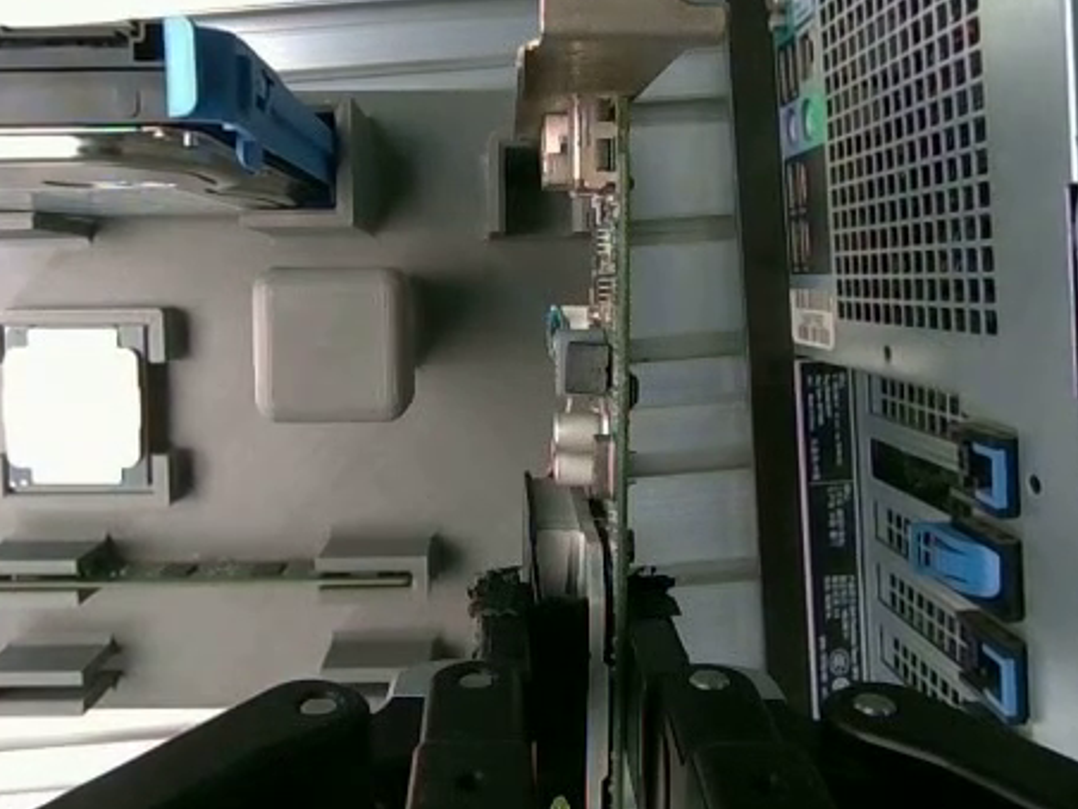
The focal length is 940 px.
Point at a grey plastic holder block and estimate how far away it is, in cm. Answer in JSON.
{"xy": [32, 678], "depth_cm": 29.4}
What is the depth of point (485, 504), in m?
0.32
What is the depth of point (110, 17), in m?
0.31
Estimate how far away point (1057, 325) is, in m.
0.16
